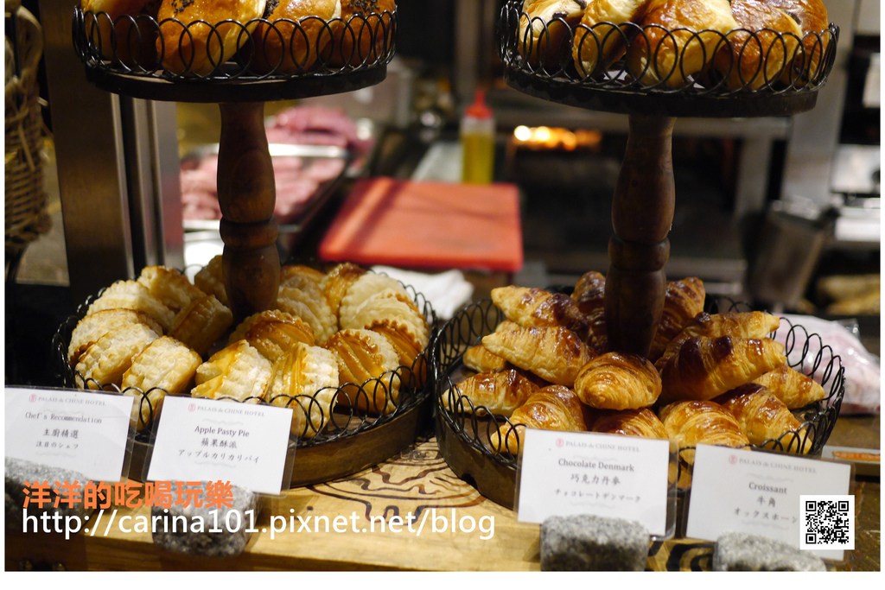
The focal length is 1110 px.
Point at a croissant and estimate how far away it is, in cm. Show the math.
Pixel: (716, 366)
Opposite edges: (661, 382), (782, 347)
Size in the image = √((782 - 661)² + (382 - 347)²) = 126 px
Physical size ≈ 9.1 cm
Distance = focal length × physical size / size in the image = 1110 × 9.1 / 126 = 80.2 cm
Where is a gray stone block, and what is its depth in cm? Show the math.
Pixel: (761, 555)
Opposite edges: (713, 550), (823, 561)
Size in the image = √((823 - 713)² + (561 - 550)²) = 111 px
Physical size ≈ 7.0 cm
Distance = focal length × physical size / size in the image = 1110 × 7.0 / 111 = 70.0 cm
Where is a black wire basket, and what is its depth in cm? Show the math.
Pixel: (500, 466)
Opposite edges: (436, 412), (843, 388)
Size in the image = √((843 - 436)² + (412 - 388)²) = 408 px
Physical size ≈ 30.4 cm
Distance = focal length × physical size / size in the image = 1110 × 30.4 / 408 = 82.7 cm
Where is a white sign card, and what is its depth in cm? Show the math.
Pixel: (758, 492)
Opposite edges: (690, 496), (848, 489)
Size in the image = √((848 - 690)² + (496 - 489)²) = 158 px
Physical size ≈ 10.3 cm
Distance = focal length × physical size / size in the image = 1110 × 10.3 / 158 = 72.4 cm
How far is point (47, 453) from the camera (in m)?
0.762
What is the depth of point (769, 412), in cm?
78.6
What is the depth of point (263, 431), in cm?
75.7
